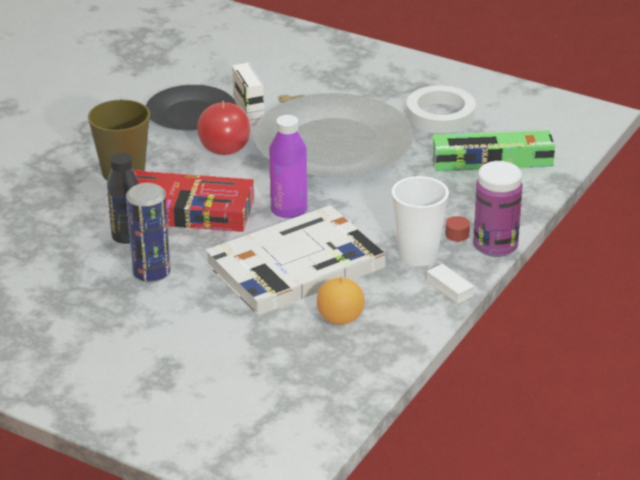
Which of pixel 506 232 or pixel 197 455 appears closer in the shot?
pixel 197 455

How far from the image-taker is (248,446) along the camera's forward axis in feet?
6.956

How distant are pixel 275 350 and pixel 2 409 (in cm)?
35.8

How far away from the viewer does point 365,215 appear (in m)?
2.531

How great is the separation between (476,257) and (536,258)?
5.047ft

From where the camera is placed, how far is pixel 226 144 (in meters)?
2.627

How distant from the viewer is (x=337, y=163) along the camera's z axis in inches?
103.94

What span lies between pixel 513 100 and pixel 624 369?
1.017 meters

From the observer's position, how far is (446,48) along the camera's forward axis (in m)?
4.773

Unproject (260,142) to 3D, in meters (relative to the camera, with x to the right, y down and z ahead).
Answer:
(-0.091, -0.149, 2.665)

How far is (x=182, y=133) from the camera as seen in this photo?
2722 mm

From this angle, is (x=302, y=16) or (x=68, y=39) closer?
(x=68, y=39)

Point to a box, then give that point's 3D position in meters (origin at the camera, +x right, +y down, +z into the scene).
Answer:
[248, 91], at (-0.111, -0.230, 2.702)

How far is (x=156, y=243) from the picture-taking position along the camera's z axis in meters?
2.359

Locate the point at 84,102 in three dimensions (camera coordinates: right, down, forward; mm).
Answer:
(-379, -221, 2802)

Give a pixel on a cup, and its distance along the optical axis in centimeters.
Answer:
[419,218], 237.0 centimeters

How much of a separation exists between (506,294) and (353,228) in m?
1.439

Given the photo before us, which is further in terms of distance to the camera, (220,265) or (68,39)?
(68,39)

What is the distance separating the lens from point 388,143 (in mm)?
2677
